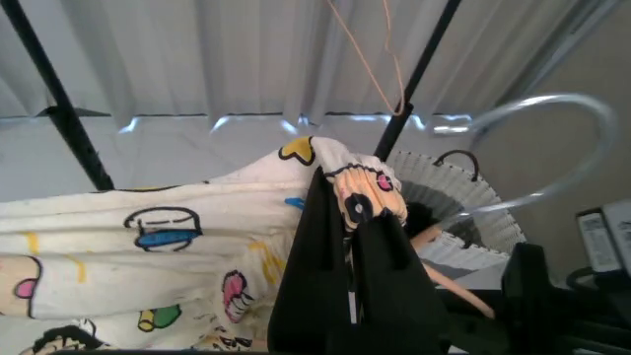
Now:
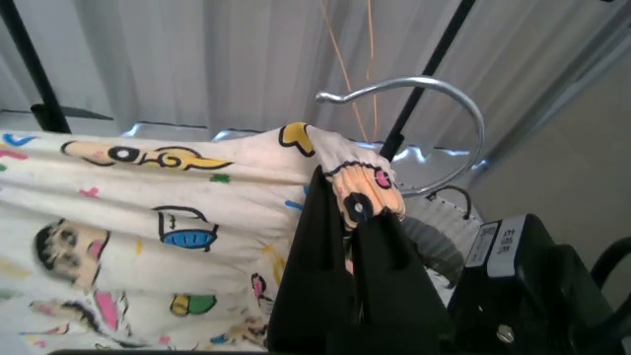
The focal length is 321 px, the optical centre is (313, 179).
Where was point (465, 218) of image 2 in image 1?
[474, 180]
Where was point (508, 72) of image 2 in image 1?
[503, 30]
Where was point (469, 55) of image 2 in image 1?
[464, 17]
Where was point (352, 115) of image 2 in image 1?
[350, 89]
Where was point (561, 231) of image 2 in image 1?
[567, 186]
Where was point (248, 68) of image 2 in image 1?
[242, 51]
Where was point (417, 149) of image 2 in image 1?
[416, 117]
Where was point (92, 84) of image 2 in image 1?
[85, 82]
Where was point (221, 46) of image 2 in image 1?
[213, 31]
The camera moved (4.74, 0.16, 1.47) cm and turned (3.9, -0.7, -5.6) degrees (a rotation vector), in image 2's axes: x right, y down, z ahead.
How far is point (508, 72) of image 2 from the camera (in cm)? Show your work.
Same point in image 1: (503, 30)
Lens distortion: small
With the camera's turn undone = (503, 30) rotated by (-3.9, 0.7, 5.6) degrees = (516, 74)
Shift in x = 516 − 508 = 8 px, too small to triangulate
Estimated depth ≈ 153.2 cm
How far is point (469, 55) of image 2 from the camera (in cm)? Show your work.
Same point in image 1: (464, 17)
Lens distortion: small
With the camera's turn undone = (464, 17) rotated by (-3.9, 0.7, 5.6) degrees = (478, 58)
Shift in x = 478 − 469 = 9 px, too small to triangulate
Estimated depth ≈ 143.3 cm
